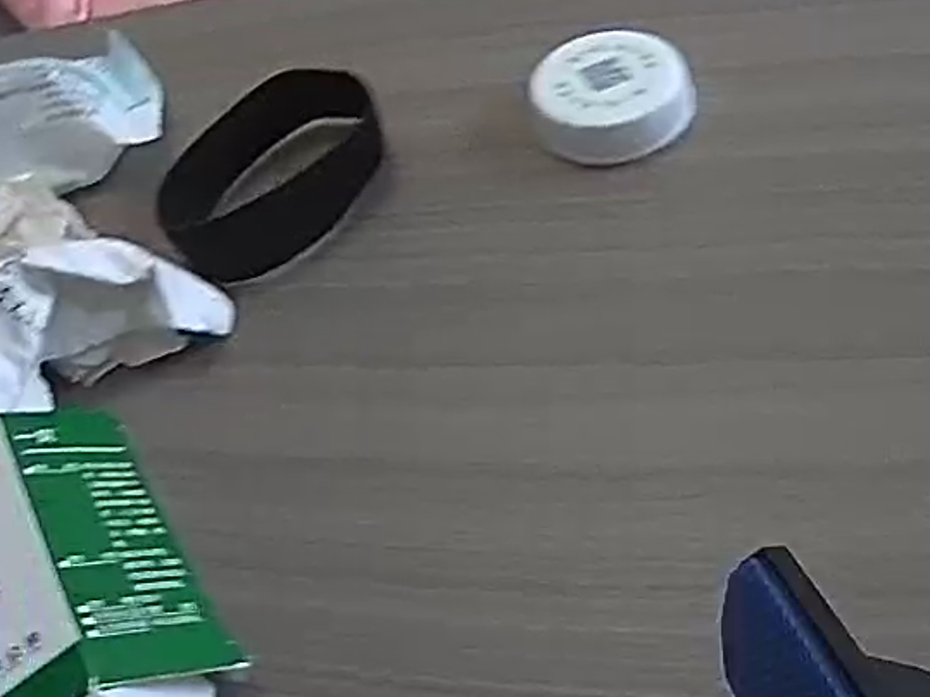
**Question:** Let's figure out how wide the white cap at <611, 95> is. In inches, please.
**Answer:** 1.5 inches or so.

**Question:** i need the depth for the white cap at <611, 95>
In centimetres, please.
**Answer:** The white cap at <611, 95> sits about 24.6 centimetres away.

